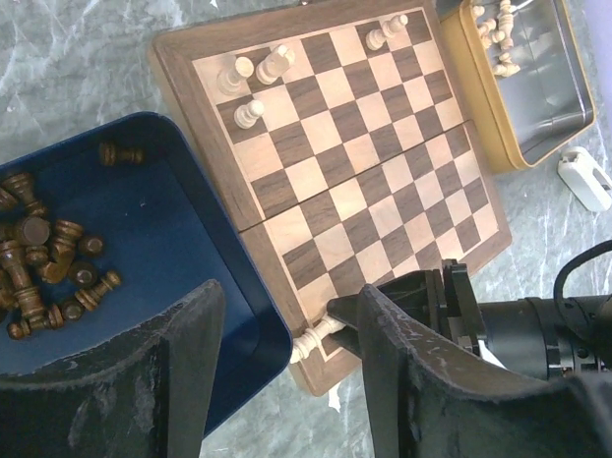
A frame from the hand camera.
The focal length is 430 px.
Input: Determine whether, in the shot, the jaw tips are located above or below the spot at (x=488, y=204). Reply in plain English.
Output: The jaw tips appear below the spot at (x=488, y=204) in the shot.
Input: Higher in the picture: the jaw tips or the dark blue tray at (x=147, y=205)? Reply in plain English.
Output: The dark blue tray at (x=147, y=205) is higher in the picture.
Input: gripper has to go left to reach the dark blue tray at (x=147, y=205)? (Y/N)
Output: Y
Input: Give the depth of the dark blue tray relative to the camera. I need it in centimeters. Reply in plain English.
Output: 29.3 centimeters from the camera.
